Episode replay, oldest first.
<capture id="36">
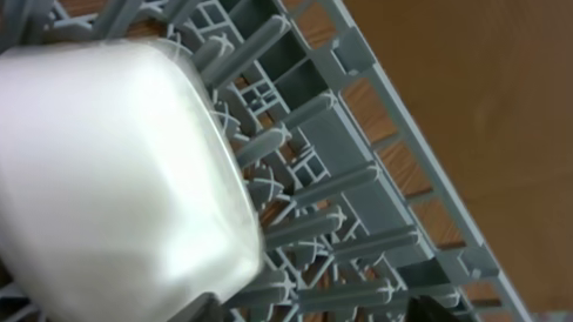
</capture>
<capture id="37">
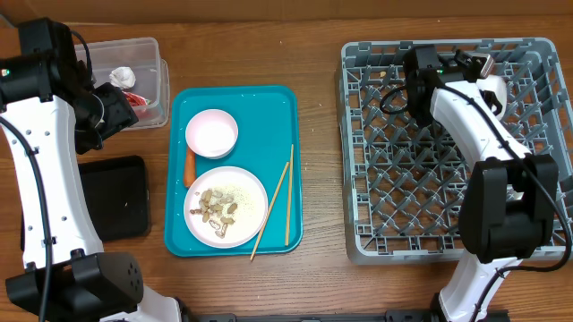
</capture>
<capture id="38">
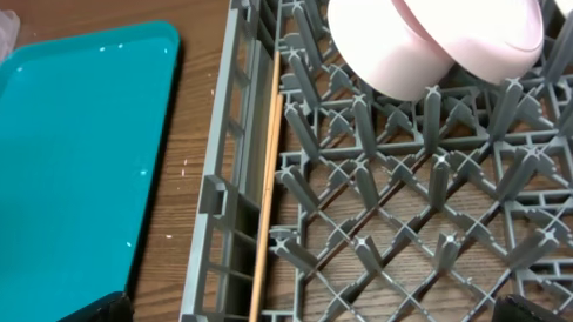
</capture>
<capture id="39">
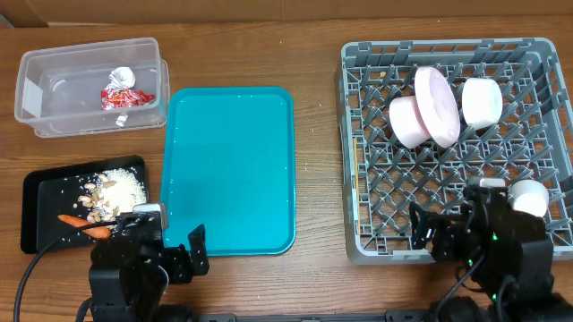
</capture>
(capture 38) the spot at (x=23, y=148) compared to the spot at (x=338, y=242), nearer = The spot at (x=338, y=242)
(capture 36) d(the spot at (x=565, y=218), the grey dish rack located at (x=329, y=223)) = 391 mm
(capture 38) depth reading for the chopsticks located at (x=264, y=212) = 335 mm
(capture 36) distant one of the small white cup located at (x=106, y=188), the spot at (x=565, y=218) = The spot at (x=565, y=218)
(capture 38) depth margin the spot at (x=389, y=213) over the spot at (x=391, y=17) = 53 mm
